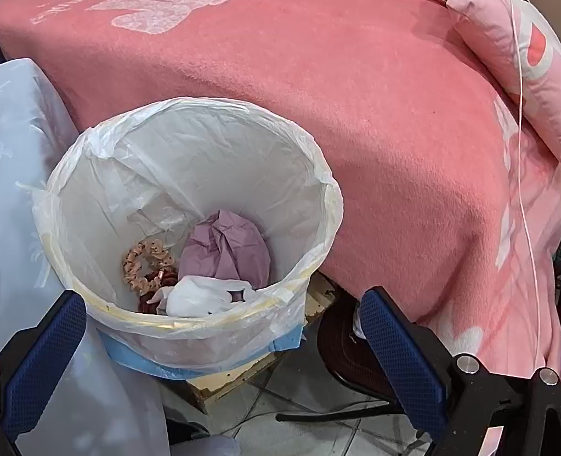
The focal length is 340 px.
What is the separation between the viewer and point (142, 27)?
38.5cm

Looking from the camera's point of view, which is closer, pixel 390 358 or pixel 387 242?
pixel 390 358

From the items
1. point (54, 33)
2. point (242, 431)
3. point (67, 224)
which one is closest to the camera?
point (67, 224)

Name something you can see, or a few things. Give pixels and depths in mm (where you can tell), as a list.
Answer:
- crumpled purple paper (227, 249): 411 mm
- white plastic liner (210, 140): 365 mm
- pink pillow (523, 52)
- pink blanket (304, 52): 388 mm
- beaded ring (145, 266)
- white wad (194, 299): 368 mm

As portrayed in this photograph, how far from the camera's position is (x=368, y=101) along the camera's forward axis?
33.7cm

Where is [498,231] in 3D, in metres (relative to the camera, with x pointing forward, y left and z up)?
(0.301, -0.229, -0.009)

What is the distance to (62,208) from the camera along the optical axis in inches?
9.44

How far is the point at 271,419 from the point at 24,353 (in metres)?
0.896

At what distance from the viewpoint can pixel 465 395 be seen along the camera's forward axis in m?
0.064

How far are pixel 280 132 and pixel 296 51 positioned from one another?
141mm

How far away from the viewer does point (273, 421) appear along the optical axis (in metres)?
0.814

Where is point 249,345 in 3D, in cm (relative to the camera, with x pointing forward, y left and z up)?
(25.1, 2.1, -9.1)

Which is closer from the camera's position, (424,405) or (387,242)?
(424,405)

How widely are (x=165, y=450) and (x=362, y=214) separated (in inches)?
11.37

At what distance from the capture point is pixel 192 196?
42.2 centimetres

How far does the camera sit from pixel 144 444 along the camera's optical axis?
0.170 meters

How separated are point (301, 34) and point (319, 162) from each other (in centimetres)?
24.5

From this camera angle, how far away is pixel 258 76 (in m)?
0.338
